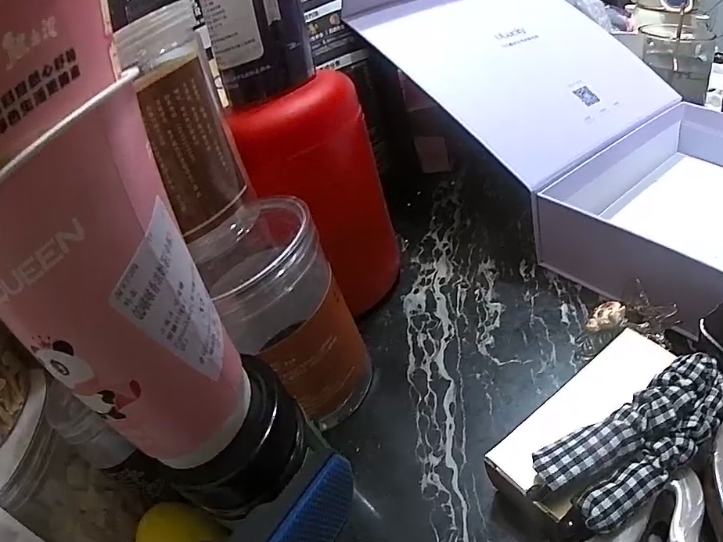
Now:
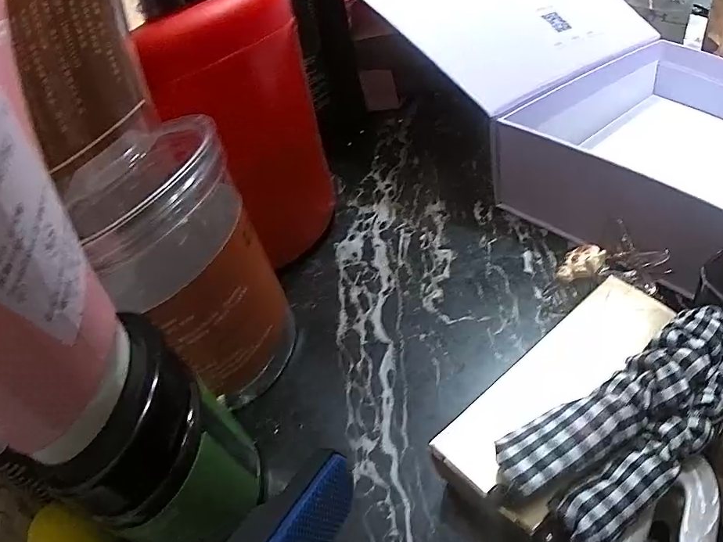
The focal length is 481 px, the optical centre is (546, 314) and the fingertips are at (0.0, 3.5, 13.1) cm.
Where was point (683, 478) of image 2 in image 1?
[675, 484]
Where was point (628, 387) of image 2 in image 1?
[630, 415]
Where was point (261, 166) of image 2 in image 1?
[341, 235]
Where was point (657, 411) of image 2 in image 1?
[652, 433]
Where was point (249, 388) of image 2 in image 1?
[334, 415]
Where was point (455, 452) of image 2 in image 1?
[502, 461]
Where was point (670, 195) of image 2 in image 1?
[679, 259]
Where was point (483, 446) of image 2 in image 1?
[524, 458]
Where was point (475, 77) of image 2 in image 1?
[517, 157]
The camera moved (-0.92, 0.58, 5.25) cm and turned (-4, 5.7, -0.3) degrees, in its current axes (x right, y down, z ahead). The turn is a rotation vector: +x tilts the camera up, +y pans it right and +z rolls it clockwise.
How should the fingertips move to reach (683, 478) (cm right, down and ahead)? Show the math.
In image 1: (675, 484)
Lens distortion: large, but it has little effect on this depth
With the camera's turn undone = (675, 484) rotated by (4, -5.7, 0.3) degrees = (622, 444)
Disparity in x = 622 - 683 = -61 px
Pixels from centre = 622 - 546 = 76 px
Depth = (focal length * move right - pixels from centre * move ahead) / disparity = (481 * (-0.92) - 76 * 5.25) / (-61) = (-442.52 - 399) / (-61) = -841.52 / (-61) = 13.8 cm
Right of the camera ≈ 4.2 cm
Down from the camera ≈ 5.1 cm
Offset = (right, down, depth) - fingertips = (4.2, 5.1, 13.8) - (0.0, 3.5, 13.1) = (4.2, 1.6, 0.7) cm
Would the fingertips close on that exact spot? maybe
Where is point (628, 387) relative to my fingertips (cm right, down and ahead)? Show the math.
In image 1: (630, 415)
Lens distortion: small
With the camera's turn undone = (630, 415) rotated by (4, -5.7, 0.3) degrees = (580, 380)
Disparity in x = 580 - 628 = -48 px
Pixels from centre = 580 - 546 = 34 px
Depth = (focal length * move right - pixels from centre * move ahead) / disparity = (481 * (-0.92) - 34 * 5.25) / (-48) = (-442.52 - 178.5) / (-48) = -621.02 / (-48) = 12.9 cm
Right of the camera = (x - centre x) * depth / focal length = (628 - 546) * 12.9 / 481 = 2.2 cm
Down from the camera = (y - centre y) * depth / focal length = (387 - 314) * 12.9 / 481 = 2.0 cm
Offset = (right, down, depth) - fingertips = (2.2, 2.0, 12.9) - (0.0, 3.5, 13.1) = (2.2, -1.5, -0.2) cm
Would the fingertips close on that exact spot? maybe
